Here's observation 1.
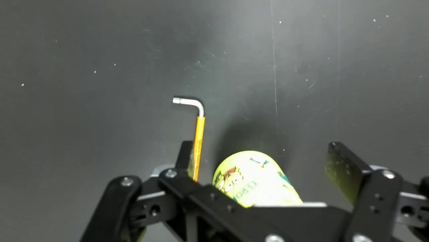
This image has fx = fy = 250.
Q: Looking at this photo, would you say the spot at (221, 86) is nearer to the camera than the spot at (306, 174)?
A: Yes.
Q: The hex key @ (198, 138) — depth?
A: From the viewpoint of this photo, the hex key @ (198, 138) is 27.1 cm away.
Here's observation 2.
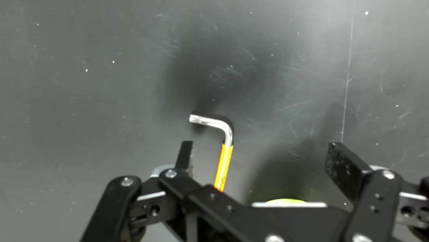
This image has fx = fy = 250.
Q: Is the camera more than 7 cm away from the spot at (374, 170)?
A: Yes.
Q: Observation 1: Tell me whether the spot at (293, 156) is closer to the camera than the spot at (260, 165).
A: No.
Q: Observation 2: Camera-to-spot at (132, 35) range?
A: The photo places the spot at (132, 35) at a depth of 17.0 cm.
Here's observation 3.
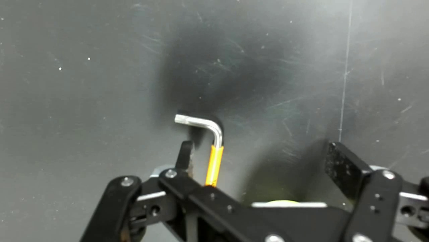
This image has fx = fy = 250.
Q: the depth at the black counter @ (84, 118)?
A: Seen from the camera, the black counter @ (84, 118) lies at a depth of 17.4 cm.
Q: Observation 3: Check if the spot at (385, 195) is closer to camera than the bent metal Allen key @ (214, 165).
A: Yes.
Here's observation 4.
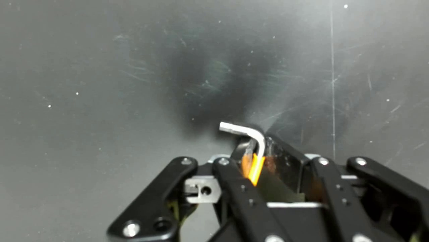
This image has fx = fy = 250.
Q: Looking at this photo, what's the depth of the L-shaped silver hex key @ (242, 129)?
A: Seen from the camera, the L-shaped silver hex key @ (242, 129) lies at a depth of 16.5 cm.
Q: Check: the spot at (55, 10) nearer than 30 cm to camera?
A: Yes.
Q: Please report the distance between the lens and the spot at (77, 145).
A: The camera is separated from the spot at (77, 145) by 17.3 cm.
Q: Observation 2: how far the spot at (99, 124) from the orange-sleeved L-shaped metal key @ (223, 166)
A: The spot at (99, 124) and the orange-sleeved L-shaped metal key @ (223, 166) are 10.1 cm apart.
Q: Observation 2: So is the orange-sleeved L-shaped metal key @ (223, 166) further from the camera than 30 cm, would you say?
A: No.
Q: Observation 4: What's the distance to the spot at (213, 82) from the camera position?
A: From the lens, the spot at (213, 82) is about 15.6 cm away.
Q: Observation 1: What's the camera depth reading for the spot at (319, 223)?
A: The camera is separated from the spot at (319, 223) by 8.7 cm.
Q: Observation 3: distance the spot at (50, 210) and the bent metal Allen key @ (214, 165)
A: The straight-line distance between the spot at (50, 210) and the bent metal Allen key @ (214, 165) is 14.5 cm.
